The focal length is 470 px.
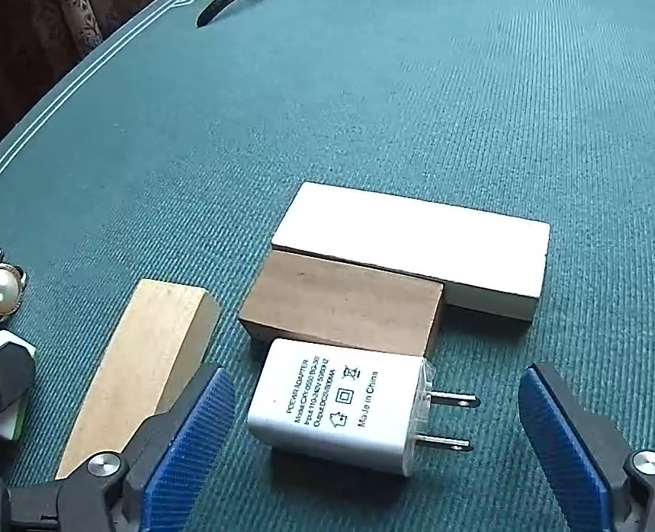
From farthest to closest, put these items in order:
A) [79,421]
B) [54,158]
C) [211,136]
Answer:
[54,158]
[211,136]
[79,421]

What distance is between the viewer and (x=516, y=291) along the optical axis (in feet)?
0.427

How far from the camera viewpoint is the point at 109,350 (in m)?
0.148

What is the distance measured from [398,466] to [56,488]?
0.079 metres

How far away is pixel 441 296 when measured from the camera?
13.8 cm

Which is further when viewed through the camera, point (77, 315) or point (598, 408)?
point (77, 315)

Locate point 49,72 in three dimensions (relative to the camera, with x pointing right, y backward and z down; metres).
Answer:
(-0.523, -0.702, -0.342)

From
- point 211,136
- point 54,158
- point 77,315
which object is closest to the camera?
point 77,315

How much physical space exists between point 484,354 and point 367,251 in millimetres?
49

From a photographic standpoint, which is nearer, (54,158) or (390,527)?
(390,527)

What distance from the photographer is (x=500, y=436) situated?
0.121 meters

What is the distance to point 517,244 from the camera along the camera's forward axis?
0.139 metres

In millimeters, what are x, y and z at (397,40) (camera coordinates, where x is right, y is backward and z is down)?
(41, -262, -138)

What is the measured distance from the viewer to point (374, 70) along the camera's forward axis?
0.801 feet

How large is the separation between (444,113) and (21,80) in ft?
2.834

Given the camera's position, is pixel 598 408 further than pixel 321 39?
No

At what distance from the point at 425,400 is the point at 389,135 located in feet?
0.423

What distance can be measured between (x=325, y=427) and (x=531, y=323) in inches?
2.90

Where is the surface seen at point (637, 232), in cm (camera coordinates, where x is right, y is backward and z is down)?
(11.6, -14.9, -1.2)

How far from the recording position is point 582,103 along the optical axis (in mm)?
198

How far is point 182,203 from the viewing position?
20.7cm

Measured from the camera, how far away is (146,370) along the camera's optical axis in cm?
14.1
